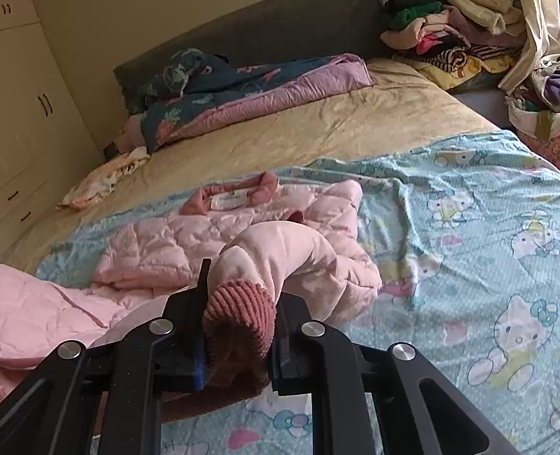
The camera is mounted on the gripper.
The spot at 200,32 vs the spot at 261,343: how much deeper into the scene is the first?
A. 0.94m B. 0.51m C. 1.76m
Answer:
C.
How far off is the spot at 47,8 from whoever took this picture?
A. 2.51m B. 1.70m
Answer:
B.
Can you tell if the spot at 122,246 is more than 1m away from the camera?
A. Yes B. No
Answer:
B.
